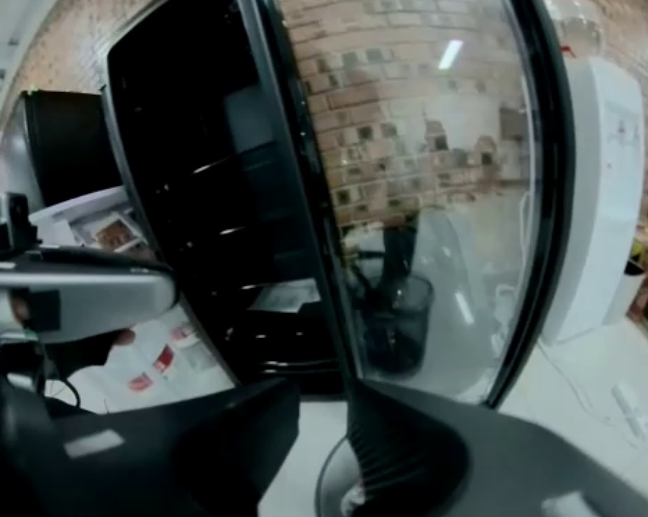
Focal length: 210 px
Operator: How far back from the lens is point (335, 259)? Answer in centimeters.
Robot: 29.6 centimeters
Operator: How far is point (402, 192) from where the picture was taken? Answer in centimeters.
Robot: 67.0 centimeters
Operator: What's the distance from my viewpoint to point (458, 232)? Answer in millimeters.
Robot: 638 millimeters
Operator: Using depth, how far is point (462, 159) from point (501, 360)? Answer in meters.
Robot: 0.618 meters
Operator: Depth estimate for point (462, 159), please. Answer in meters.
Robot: 0.608 meters
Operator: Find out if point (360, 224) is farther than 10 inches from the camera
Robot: yes
